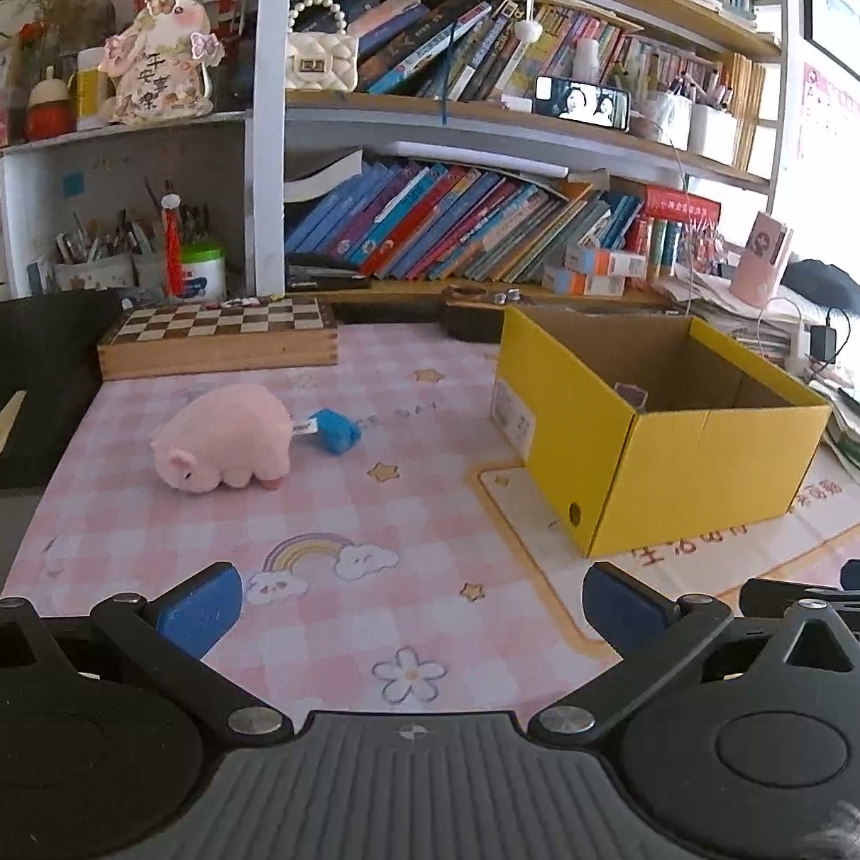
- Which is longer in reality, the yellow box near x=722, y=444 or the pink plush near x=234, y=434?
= yellow box
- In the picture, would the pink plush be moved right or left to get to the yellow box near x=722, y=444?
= right
